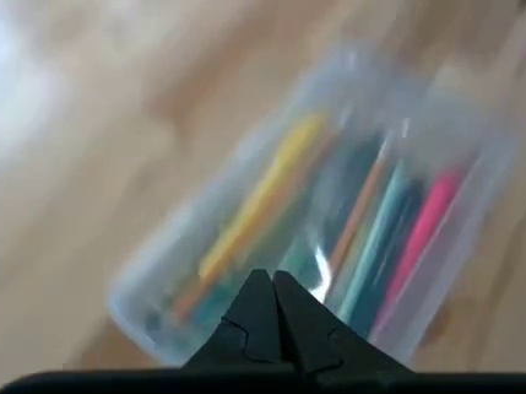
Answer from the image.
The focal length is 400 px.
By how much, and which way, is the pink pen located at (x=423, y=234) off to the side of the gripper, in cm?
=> 10 to the right
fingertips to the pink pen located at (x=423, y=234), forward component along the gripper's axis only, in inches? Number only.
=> 5
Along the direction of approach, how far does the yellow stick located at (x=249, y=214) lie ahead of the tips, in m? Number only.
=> 0.13
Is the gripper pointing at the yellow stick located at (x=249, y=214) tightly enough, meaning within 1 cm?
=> No
